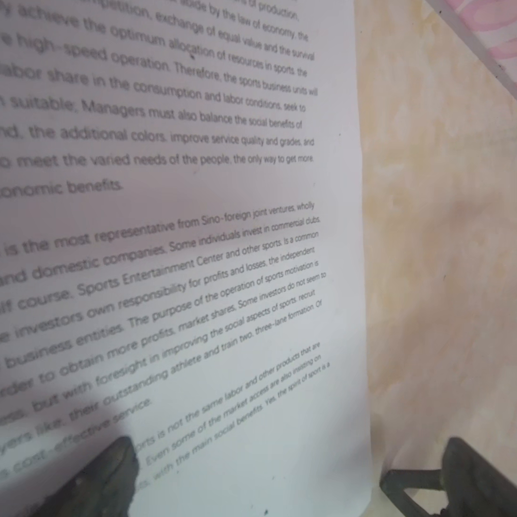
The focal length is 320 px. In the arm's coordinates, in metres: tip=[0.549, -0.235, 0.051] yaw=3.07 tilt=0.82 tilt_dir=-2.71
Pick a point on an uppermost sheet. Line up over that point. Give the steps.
Uppermost sheet: pixel (104, 259)
Going straight down, the gripper lands at: (216, 409)
Offset right in the picture ≈ -0.035 m
Offset up in the picture ≈ 0.055 m
Picture right, in the arm's axes = (cos(yaw), sin(yaw)) = (cos(3.07), sin(3.07)) = (-0.997, 0.072)
Picture up, in the arm's axes = (-sin(yaw), cos(yaw)) = (-0.072, -0.997)
Move = offset right · picture right + offset up · picture up = -0.035 · (-0.997, 0.072) + 0.055 · (-0.072, -0.997) = (0.031, -0.057) m
Goal = tip + move = (0.549, -0.235) + (0.031, -0.057) = (0.580, -0.292) m
Distance to move = √(0.031² + (-0.057)²) = 0.065 m
Lined up before moving (within 0.02 m)? 0.065 ≥ 0.02, so no
